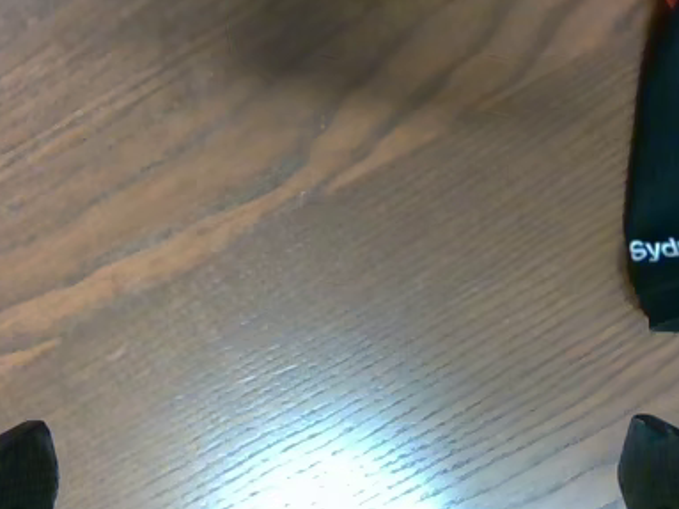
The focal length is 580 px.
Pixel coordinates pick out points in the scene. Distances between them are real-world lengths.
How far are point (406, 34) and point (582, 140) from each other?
9.0cm

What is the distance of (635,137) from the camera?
0.251 metres

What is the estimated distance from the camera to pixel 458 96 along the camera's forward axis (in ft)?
0.831

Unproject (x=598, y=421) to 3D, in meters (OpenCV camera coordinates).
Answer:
(0.114, 0.074, 0.254)

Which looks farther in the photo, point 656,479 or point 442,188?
point 442,188

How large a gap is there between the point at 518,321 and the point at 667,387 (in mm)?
71

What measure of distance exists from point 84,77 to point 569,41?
0.217 metres

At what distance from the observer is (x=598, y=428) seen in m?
0.254

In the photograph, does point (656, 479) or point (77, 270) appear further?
point (77, 270)

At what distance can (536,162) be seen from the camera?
0.830 feet

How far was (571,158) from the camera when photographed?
252 mm

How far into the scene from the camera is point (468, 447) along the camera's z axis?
25.6 centimetres

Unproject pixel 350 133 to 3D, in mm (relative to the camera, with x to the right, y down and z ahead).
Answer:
(5, -53, 255)

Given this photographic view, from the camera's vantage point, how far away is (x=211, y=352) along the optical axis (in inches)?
10.19

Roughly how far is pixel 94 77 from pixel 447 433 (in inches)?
8.87

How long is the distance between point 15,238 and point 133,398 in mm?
91

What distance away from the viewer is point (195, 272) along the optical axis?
258 mm

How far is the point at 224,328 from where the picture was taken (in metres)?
0.258

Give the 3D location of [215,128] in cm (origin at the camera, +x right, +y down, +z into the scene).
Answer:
(-5.5, -5.6, 25.7)

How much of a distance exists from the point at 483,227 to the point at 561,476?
0.380 ft

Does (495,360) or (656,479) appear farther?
(495,360)
